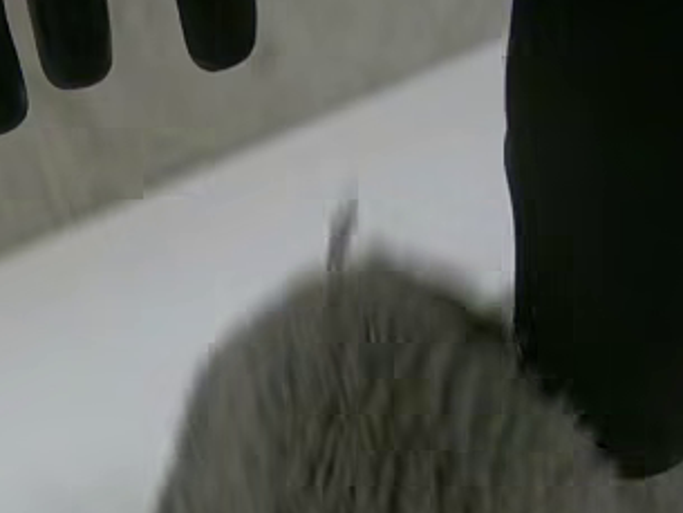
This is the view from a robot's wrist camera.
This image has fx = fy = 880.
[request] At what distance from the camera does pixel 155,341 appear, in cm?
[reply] Around 46.8 centimeters
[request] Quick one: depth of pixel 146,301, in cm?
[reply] Around 52.1 centimeters
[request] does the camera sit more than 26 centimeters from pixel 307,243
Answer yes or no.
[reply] Yes
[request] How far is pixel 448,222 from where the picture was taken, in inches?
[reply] Around 20.7 inches
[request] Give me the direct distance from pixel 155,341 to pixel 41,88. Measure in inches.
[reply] Around 11.3 inches
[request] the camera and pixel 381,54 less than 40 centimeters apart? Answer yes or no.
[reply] No
